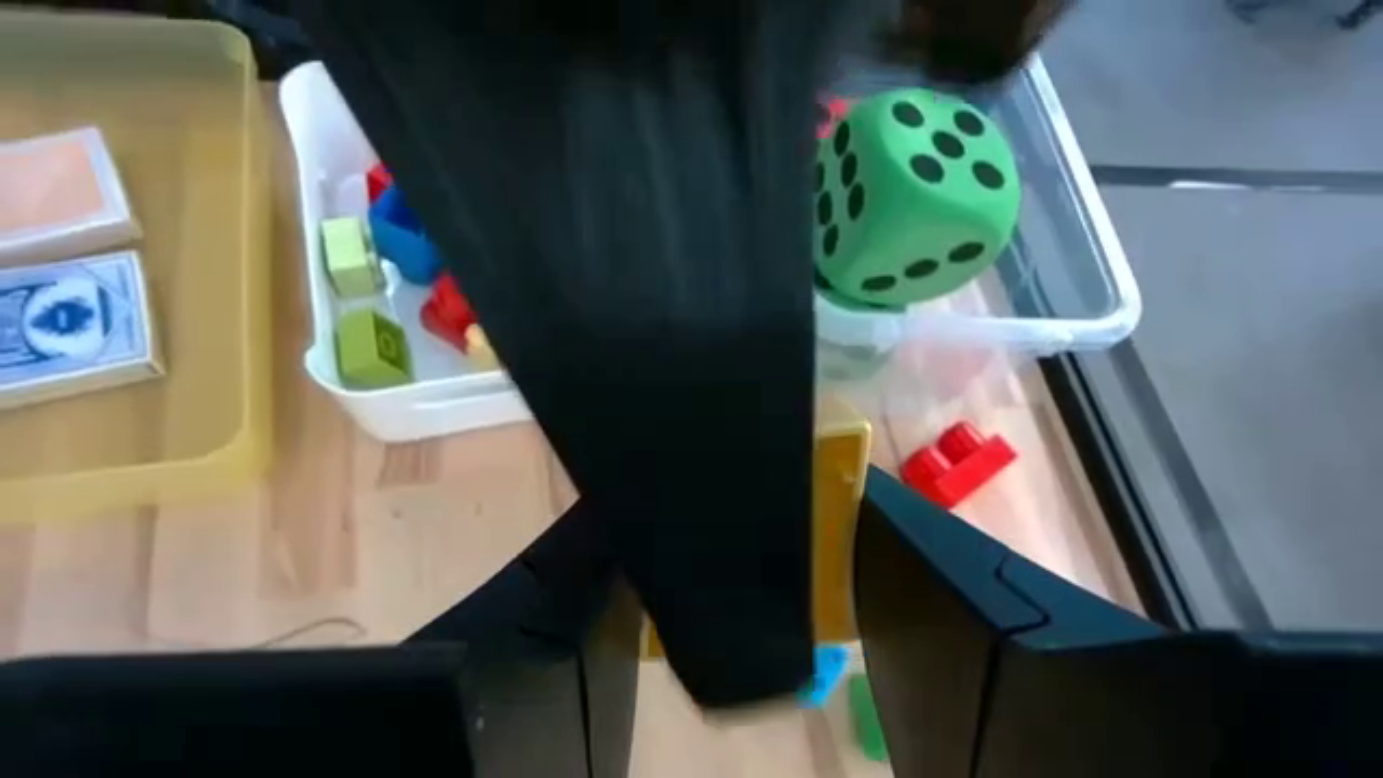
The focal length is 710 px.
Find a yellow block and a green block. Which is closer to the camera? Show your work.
Yellow block: at (843, 428), depth ≈ 9.1 cm
Green block: at (348, 245), depth ≈ 37.2 cm
Depths: 9.1 < 37.2
Answer: yellow block
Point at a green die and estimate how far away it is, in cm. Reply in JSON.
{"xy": [915, 173], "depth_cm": 31.3}
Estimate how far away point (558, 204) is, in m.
0.060
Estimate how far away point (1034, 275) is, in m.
0.390
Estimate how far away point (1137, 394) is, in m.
1.734
